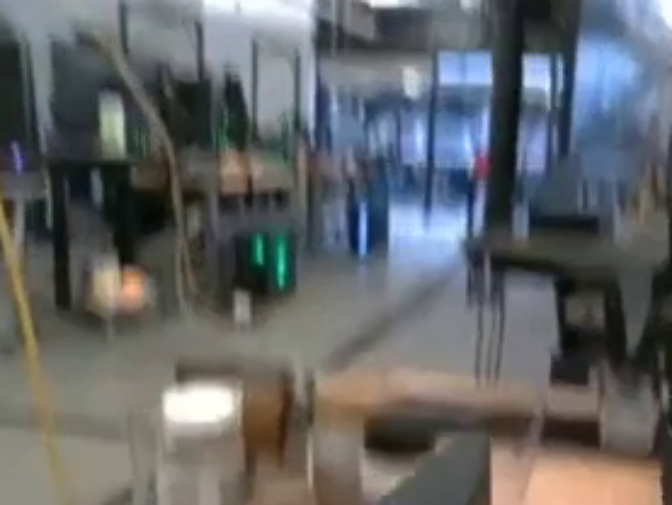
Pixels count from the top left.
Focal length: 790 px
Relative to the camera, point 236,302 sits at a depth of 4.81 m.
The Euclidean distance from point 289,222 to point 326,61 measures 1.04 m.
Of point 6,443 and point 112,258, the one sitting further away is point 112,258.
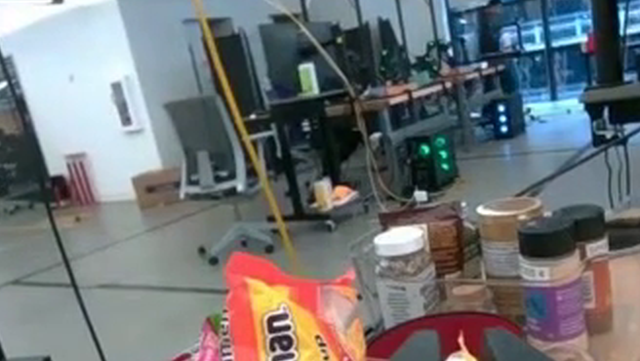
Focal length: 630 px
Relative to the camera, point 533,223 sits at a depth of 0.48 m.
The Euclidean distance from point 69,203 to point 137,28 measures 2.04 m.
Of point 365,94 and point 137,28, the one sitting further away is point 137,28.
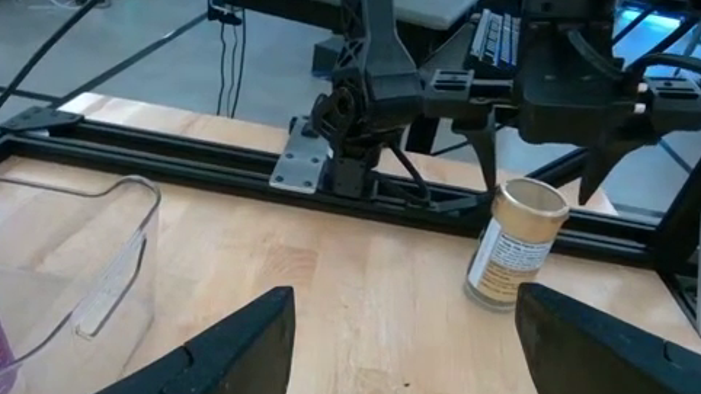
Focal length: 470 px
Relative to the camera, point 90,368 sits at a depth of 0.27 m.
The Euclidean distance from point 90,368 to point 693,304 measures 0.54 m.
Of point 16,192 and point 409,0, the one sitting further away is point 409,0.
